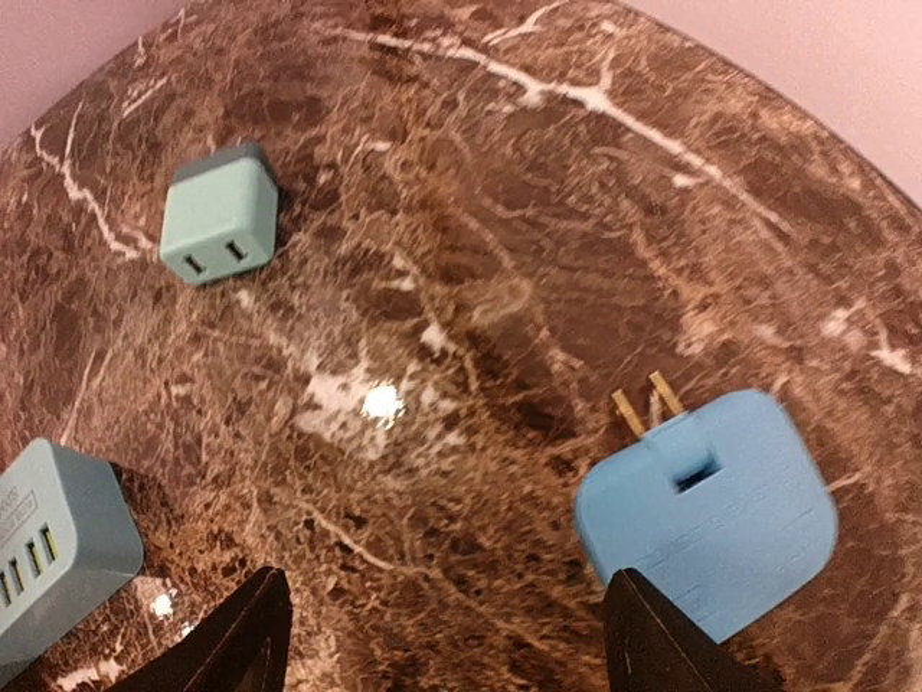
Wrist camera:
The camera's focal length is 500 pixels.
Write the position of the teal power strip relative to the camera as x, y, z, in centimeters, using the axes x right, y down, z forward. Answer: (-10.9, 5.8, 10.7)
